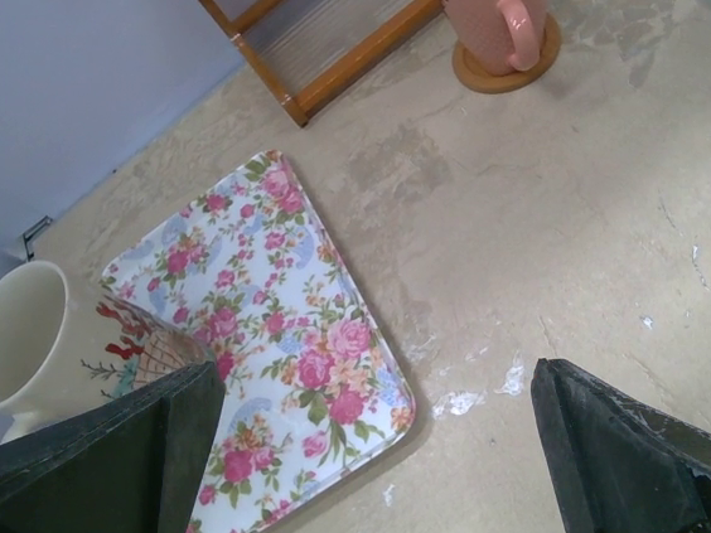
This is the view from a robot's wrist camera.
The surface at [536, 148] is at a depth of 39.5 centimetres.
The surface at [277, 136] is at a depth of 52.6 centimetres.
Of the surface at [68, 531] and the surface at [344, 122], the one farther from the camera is the surface at [344, 122].
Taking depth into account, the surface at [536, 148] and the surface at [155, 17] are 40.7 centimetres apart.
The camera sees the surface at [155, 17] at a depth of 56.6 centimetres.
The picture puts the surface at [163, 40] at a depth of 58.5 centimetres.
